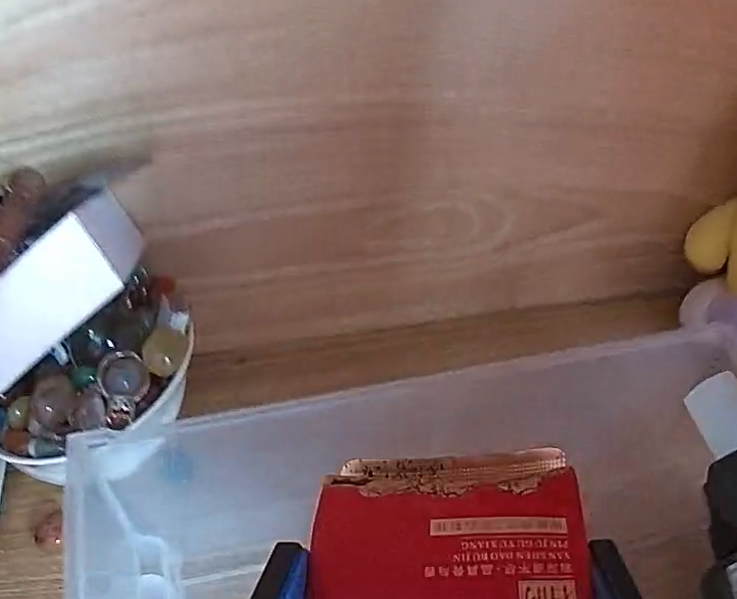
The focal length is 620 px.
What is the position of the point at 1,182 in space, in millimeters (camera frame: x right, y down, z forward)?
(-168, -59, 243)

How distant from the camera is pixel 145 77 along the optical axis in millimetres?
237

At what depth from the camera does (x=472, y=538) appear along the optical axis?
0.345 ft

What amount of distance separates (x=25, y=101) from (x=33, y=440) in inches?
5.53

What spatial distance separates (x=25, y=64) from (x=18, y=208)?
7.0 centimetres

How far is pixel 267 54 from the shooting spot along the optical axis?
24.4cm

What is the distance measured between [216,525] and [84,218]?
12.3 centimetres

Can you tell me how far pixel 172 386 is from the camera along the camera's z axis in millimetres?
231

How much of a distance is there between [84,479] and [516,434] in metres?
0.158

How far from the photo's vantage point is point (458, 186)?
0.987 ft

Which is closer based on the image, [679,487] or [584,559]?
[584,559]

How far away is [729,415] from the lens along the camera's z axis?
0.453ft

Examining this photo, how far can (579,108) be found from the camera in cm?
28.5

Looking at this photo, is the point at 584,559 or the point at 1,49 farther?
the point at 1,49

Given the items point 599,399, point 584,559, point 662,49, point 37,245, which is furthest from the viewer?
point 662,49

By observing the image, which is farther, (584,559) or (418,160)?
(418,160)

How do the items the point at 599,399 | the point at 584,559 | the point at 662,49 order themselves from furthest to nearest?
the point at 662,49
the point at 599,399
the point at 584,559

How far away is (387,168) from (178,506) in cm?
17.4

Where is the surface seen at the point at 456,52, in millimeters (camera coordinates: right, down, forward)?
(36, -111, 259)

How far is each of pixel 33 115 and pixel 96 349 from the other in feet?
0.350

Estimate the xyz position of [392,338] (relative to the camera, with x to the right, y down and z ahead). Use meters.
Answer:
(0.013, 0.021, 0.338)

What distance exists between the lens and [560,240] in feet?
1.092

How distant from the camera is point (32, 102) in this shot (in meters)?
0.228
